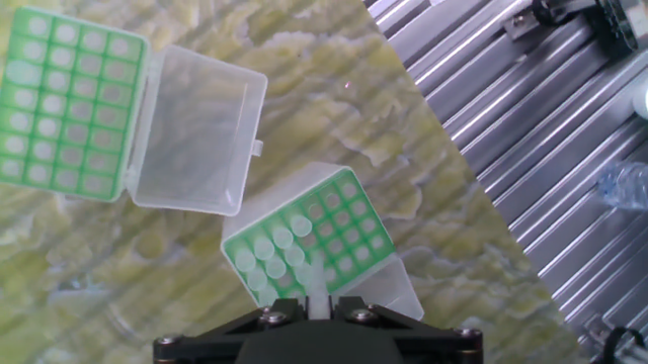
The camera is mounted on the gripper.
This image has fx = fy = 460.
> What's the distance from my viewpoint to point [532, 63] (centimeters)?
56.1 cm.
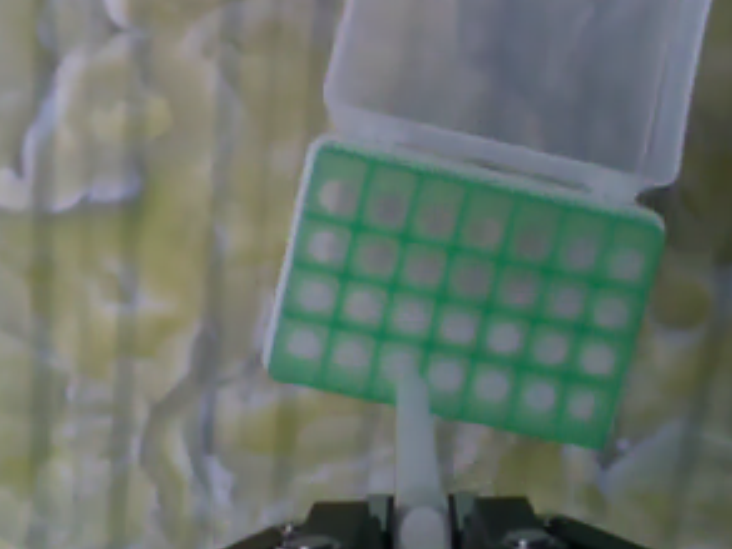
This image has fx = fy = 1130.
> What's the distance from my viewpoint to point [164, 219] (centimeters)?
53.0 cm.
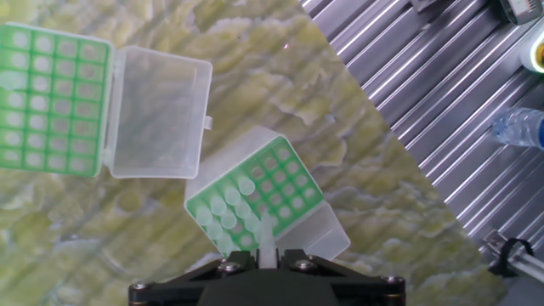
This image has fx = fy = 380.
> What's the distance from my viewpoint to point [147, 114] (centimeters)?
42.4 cm.
